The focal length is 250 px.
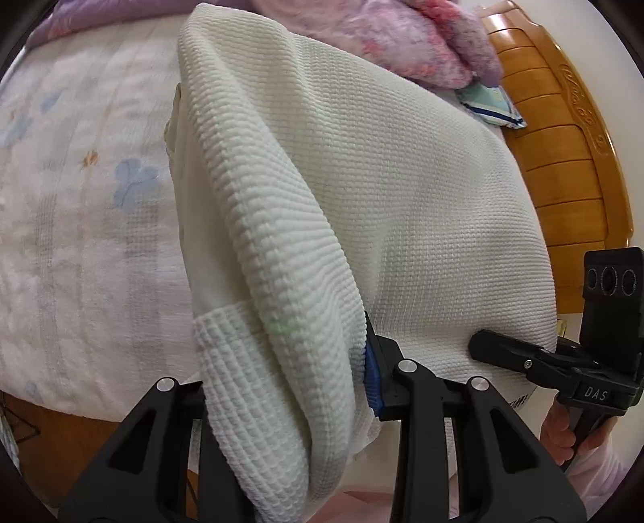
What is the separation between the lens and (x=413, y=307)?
136 mm

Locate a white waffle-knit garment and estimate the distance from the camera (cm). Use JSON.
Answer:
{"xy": [362, 193], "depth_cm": 11.2}

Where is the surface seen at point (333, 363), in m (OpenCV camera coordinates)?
(0.003, 0.030, 0.067)

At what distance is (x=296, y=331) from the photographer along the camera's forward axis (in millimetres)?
62

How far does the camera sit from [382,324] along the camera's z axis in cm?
13.7

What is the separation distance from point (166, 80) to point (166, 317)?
16.30 inches

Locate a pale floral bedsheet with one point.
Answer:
[81,209]

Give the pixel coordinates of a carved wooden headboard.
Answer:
(564, 160)

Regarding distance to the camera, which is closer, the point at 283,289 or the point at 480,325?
the point at 283,289

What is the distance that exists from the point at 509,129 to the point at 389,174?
1.22 m

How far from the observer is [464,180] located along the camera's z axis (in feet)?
0.46

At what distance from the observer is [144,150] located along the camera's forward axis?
10.34 inches

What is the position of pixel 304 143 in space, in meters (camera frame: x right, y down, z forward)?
(-0.008, -0.050, 0.097)

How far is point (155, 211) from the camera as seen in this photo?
0.893ft

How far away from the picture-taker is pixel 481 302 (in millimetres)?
132

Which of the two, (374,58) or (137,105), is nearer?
(137,105)

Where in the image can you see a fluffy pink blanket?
(402, 44)

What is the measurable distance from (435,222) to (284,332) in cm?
11.4

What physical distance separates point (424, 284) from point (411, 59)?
60.5 centimetres

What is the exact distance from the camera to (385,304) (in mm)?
134

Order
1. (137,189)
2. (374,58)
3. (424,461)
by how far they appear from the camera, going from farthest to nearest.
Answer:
1. (374,58)
2. (137,189)
3. (424,461)
